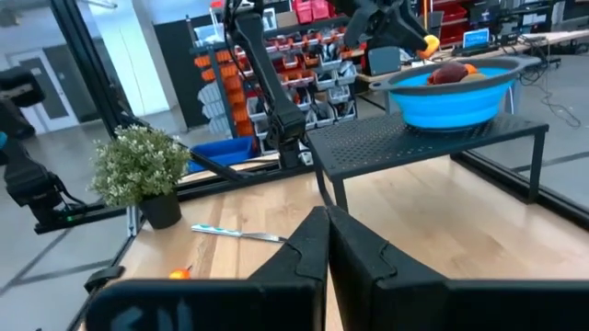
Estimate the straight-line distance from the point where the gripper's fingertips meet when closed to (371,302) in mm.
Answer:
51

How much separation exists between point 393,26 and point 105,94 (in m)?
0.57

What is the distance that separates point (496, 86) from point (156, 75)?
494.7 cm

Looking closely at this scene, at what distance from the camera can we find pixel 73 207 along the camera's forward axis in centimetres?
73.4

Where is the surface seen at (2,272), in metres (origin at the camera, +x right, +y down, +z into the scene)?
(-2.097, 0.755, 2.113)

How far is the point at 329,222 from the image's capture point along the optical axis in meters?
0.09

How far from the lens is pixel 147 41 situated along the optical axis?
433.8 cm

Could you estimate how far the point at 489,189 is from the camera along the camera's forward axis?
533mm

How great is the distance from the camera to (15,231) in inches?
105.85

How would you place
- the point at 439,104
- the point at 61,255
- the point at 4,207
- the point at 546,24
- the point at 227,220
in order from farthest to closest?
the point at 546,24
the point at 4,207
the point at 61,255
the point at 227,220
the point at 439,104

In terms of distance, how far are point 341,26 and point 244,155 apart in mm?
1201

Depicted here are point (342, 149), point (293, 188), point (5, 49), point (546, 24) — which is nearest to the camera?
point (342, 149)

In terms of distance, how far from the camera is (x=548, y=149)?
89.89 inches

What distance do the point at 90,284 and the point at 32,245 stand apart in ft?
8.63

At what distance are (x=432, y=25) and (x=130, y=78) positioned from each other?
4415 millimetres

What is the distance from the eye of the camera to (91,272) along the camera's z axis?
1.92 metres

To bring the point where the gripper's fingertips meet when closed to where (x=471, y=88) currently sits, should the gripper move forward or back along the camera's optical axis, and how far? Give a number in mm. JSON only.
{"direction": "forward", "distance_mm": 286}

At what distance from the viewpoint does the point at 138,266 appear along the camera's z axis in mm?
526

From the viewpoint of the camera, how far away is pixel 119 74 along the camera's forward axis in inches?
175.81

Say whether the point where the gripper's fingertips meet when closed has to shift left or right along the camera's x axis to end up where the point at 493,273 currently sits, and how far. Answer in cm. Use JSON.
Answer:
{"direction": "right", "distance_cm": 24.0}

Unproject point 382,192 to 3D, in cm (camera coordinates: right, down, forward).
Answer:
(17.3, 5.1, 59.2)

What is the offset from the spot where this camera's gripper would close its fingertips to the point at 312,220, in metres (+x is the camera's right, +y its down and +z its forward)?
(-0.005, -0.002, -0.018)

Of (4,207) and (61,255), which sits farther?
(4,207)

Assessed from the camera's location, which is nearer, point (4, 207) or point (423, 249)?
point (423, 249)

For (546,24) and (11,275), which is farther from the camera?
(546,24)

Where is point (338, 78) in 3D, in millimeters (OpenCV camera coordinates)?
(316, -654, 2192)

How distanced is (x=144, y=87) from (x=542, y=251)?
16.974 ft
